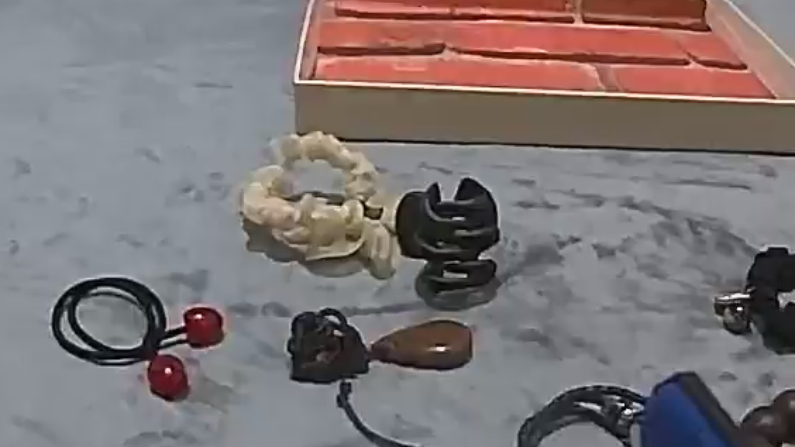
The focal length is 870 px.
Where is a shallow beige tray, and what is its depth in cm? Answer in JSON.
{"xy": [790, 120], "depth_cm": 45.7}
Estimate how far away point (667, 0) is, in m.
0.666
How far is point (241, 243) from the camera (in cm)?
41.0
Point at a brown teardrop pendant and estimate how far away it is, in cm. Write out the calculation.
Location: (430, 343)
Edge pixels: (371, 344), (472, 344)
Size in pixels = 472 - 371 = 101 px
Physical size ~ 4.0 cm
Depth = focal length * physical size / size in pixels = 870 * 4.0 / 101 = 34.5 cm
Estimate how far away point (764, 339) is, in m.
0.332
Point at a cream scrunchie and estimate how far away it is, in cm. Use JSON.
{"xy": [320, 227], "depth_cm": 38.8}
